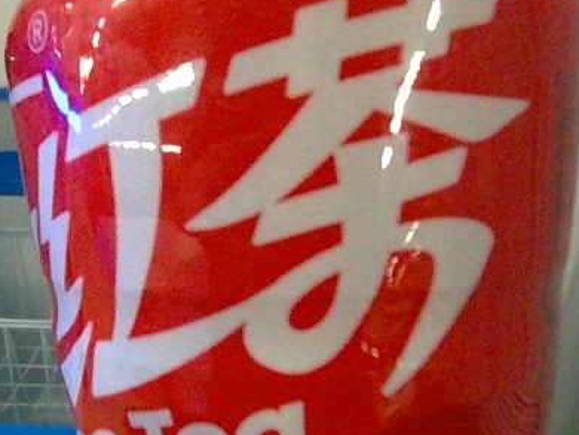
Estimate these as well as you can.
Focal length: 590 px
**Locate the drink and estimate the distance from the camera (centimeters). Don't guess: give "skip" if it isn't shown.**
(305, 201), 6.0 cm

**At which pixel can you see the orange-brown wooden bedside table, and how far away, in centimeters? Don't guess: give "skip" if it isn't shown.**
skip

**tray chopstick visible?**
No

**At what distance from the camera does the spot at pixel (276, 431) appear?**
About 6.2 cm

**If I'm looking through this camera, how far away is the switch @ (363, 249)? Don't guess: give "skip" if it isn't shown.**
skip

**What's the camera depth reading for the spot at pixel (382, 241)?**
About 6.1 cm

